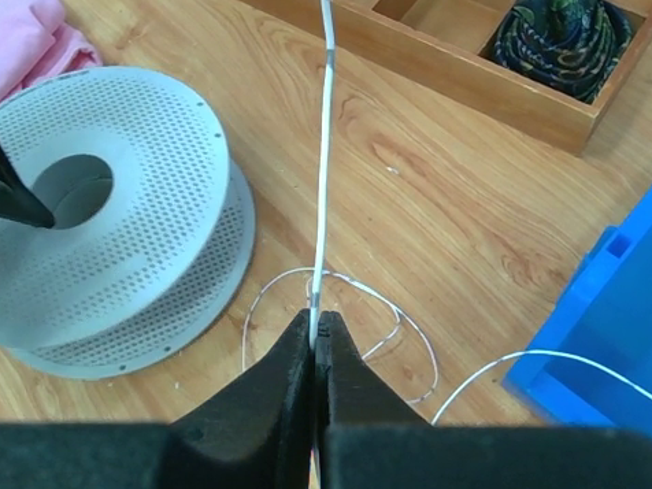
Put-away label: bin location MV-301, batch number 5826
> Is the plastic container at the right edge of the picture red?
No, it is blue.
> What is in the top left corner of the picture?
A pink cloth
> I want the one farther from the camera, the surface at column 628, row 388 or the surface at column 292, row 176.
The surface at column 292, row 176.
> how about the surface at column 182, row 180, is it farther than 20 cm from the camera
Yep.
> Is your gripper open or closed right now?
My gripper is closed.
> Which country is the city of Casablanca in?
Casablanca is in Morocco.
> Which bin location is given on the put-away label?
MV-301
